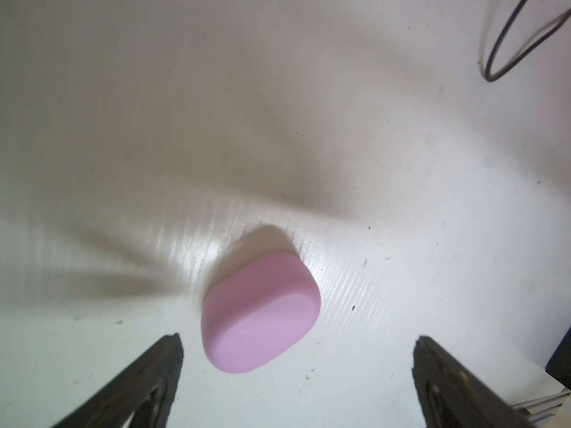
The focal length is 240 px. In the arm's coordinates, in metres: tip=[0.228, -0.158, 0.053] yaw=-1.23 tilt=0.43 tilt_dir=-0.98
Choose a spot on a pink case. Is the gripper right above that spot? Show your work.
Pink case: at (261, 308)
Where the gripper would land: (281, 316)
Gap right in the image ≈ -0.009 m
Gap up in the image ≈ 0.007 m
Image right, in the arm's axes = (cos(yaw), sin(yaw)) = (cos(-1.23), sin(-1.23)) = (0.334, -0.942)
Image up, in the arm's axes = (-sin(yaw), cos(yaw)) = (0.942, 0.334)
Move = gap right × image right + gap up × image up = -0.009 × (0.334, -0.942) + 0.007 × (0.942, 0.334) = (0.004, 0.011) m
Goal = tip + move = (0.228, -0.158) + (0.004, 0.011) = (0.232, -0.147) m
Distance to move = √(0.004² + 0.011²) = 0.012 m
Lined up (within 0.02 m)? 0.012 < 0.02, so yes
